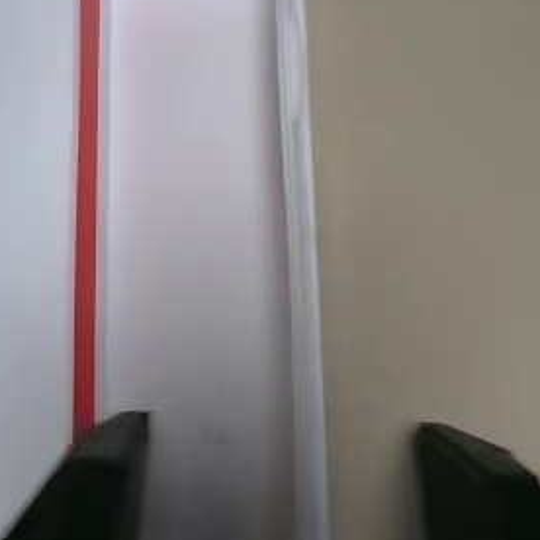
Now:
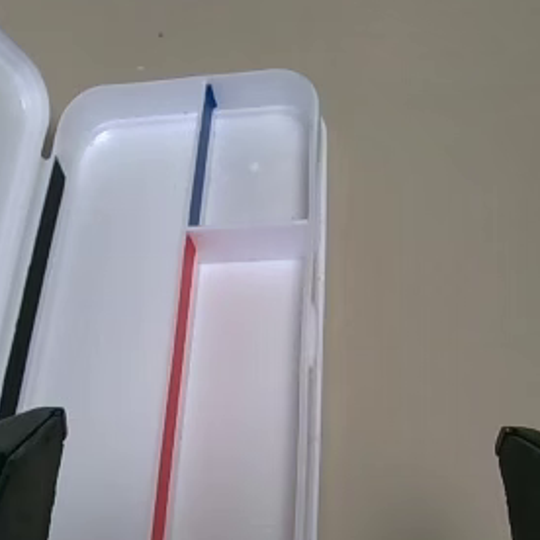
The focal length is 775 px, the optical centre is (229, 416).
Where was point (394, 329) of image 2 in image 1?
[421, 59]
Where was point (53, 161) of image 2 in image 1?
out of view
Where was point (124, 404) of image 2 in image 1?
[11, 212]
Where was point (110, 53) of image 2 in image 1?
out of view
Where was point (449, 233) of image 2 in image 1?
out of view
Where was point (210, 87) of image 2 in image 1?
out of view
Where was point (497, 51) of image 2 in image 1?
out of view
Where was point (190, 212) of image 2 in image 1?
out of view
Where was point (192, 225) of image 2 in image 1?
out of view
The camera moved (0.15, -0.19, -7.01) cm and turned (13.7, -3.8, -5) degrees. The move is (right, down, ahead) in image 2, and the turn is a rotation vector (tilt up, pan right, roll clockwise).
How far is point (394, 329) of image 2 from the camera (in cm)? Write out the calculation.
Match in image 1: (421, 59)
Lens distortion: small
Corrected for the turn = (421, 59) rotated by (-13.7, 3.8, 5) degrees = (482, 279)
Disparity in x = 482 - 394 = 88 px
Pixels from centre = 482 - 229 = 253 px
Depth = (focal length · move right - pixels from centre · move ahead) / disparity = (775 · 0.15 - 253 · (-7.01)) / 88 = (116.25 - (-1773.53)) / 88 = 1889.78 / 88 = 21.5 cm
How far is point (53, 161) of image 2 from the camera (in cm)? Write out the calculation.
Match in image 1: out of view, so can't triangulate
Depth by eye ≈ 24.7 cm
